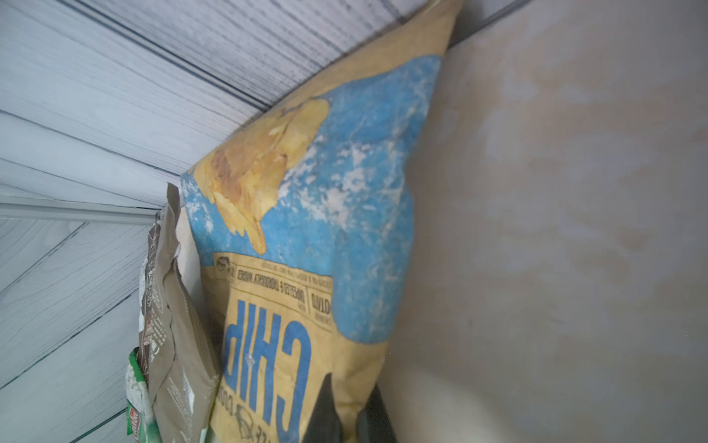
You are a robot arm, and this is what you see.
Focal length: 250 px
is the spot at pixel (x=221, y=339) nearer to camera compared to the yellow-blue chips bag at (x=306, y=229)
no
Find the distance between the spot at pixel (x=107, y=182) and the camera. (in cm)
33.2 centimeters
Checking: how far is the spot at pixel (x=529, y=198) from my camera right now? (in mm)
78 millimeters
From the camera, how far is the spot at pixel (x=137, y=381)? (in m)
0.372 meters
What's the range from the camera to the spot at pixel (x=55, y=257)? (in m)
0.437 meters
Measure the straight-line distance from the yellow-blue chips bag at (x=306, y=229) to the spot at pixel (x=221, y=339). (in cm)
13.2 centimeters
